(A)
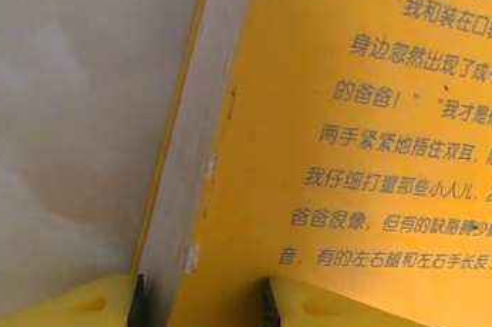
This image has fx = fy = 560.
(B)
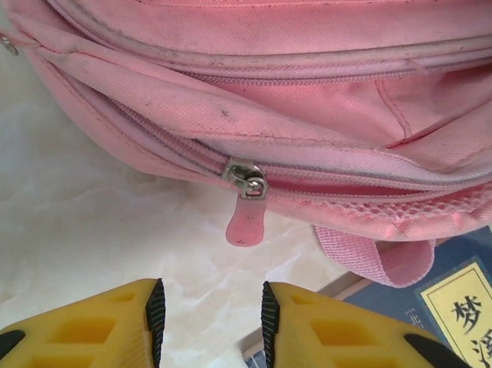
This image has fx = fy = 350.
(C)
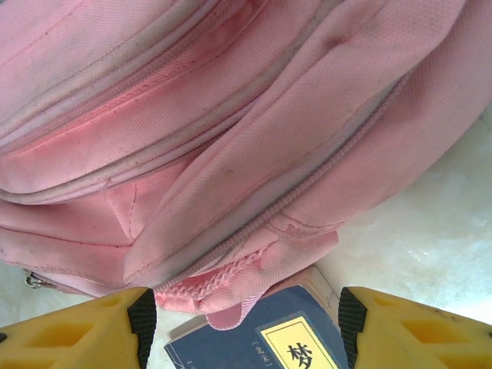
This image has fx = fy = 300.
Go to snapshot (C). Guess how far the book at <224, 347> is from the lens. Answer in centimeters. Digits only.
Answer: 17.9
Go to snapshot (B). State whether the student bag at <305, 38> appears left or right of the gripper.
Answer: right
